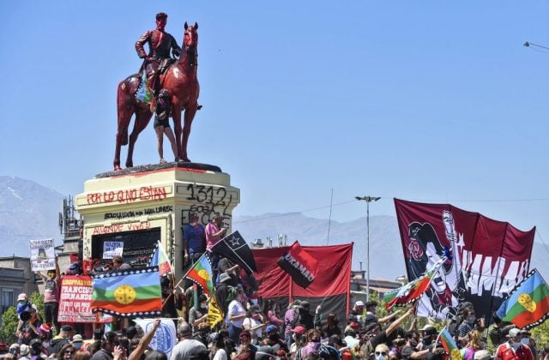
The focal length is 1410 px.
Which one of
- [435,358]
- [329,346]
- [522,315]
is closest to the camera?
[329,346]

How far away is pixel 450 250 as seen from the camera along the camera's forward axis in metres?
27.7

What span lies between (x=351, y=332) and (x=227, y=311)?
8.09ft

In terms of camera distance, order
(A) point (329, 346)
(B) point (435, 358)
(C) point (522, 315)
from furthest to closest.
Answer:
(C) point (522, 315)
(B) point (435, 358)
(A) point (329, 346)

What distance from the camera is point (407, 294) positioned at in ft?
83.6

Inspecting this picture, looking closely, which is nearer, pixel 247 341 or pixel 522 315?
pixel 247 341

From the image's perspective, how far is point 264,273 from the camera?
95.1 feet

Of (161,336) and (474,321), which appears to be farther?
(474,321)

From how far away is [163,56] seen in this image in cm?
2989

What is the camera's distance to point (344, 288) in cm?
2797

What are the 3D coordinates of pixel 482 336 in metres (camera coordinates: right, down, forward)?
(3.70, 2.78, 25.06)

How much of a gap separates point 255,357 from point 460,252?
32.4 ft

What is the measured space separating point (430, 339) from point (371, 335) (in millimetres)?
959

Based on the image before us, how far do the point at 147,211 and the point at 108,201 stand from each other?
113cm

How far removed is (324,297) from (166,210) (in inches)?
145

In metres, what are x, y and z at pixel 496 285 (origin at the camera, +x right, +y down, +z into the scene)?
(4.47, 2.12, 28.41)

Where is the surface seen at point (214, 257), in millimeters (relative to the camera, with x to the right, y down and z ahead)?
(-1165, 1516, 27531)

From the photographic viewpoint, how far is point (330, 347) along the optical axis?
17938mm

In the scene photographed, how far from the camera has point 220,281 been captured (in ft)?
86.6

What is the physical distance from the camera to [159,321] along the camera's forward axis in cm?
1856

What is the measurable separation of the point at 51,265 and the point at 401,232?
292 inches

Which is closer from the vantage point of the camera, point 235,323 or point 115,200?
point 235,323

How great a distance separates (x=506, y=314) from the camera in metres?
26.2
